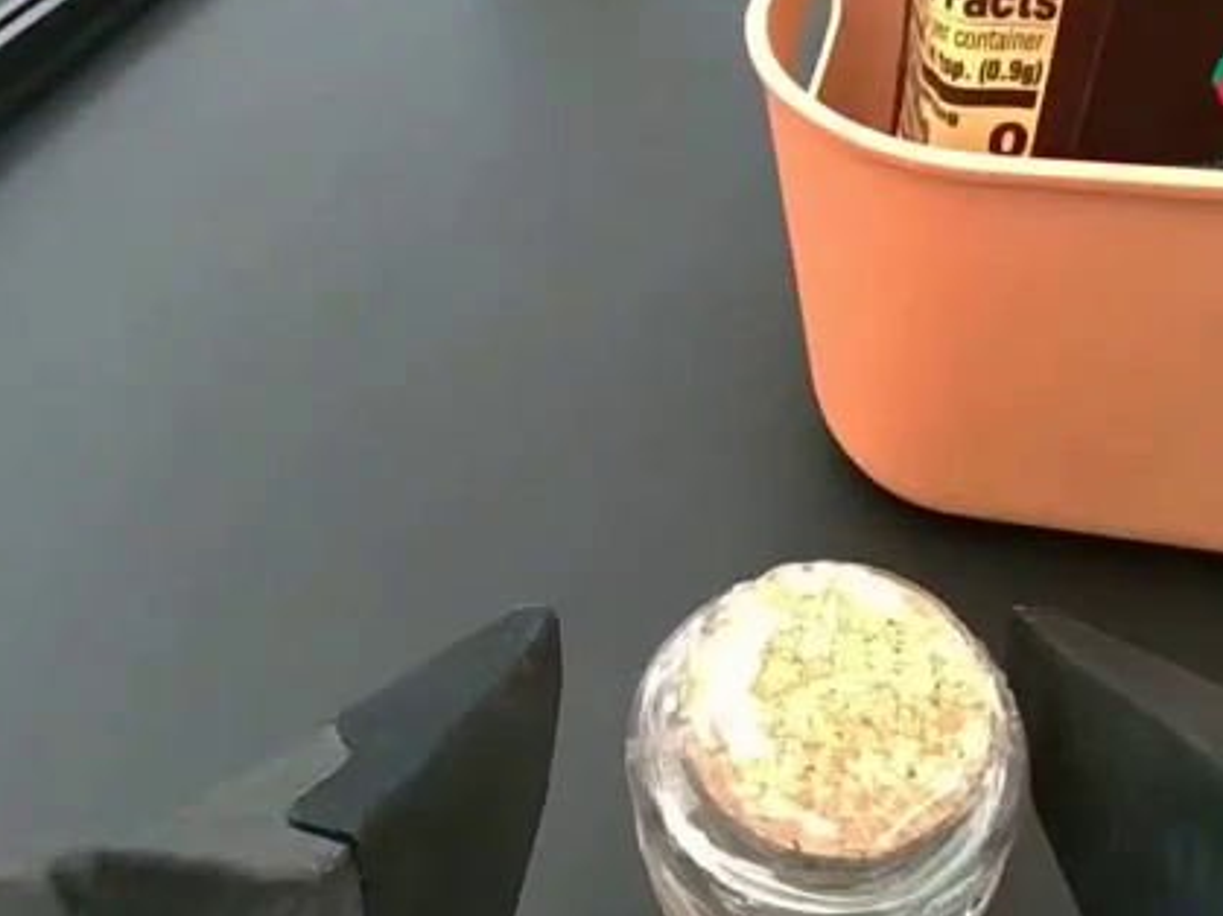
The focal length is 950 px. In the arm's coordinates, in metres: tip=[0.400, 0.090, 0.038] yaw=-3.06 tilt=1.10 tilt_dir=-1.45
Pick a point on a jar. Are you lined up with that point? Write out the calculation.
Jar: pixel (827, 730)
Going straight down, the gripper lands at: (781, 665)
Offset right in the image ≈ 0.004 m
Offset up in the image ≈ -0.018 m
Image right, in the arm's axes = (cos(yaw), sin(yaw)) = (cos(-3.06), sin(-3.06)) = (-0.997, -0.082)
Image up, in the arm's axes = (-sin(yaw), cos(yaw)) = (0.082, -0.997)
Move = offset right × image right + offset up × image up = 0.004 × (-0.997, -0.082) + (-0.018) × (0.082, -0.997) = (-0.005, 0.018) m
New position = tip + move = (0.400, 0.090) + (-0.005, 0.018) = (0.395, 0.108) m
Distance to move = √((-0.005)² + 0.018²) = 0.019 m
Lined up (within 0.02 m)? 0.019 < 0.02, so yes
